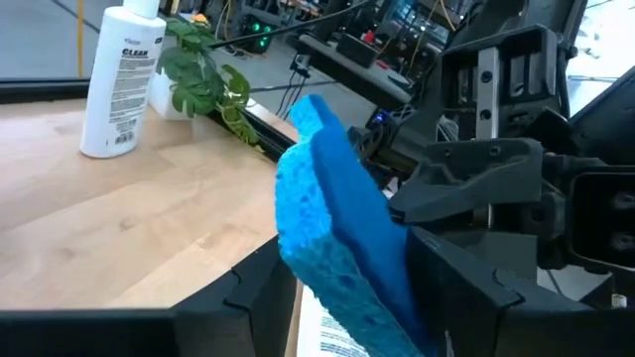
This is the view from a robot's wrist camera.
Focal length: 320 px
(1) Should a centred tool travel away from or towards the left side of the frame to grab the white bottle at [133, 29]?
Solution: Towards
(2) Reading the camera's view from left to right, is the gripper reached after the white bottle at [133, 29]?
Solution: Yes
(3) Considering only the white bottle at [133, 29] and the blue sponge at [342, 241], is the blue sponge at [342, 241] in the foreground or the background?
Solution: The foreground
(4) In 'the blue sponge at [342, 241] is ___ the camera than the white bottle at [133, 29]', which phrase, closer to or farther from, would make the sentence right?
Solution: Closer to
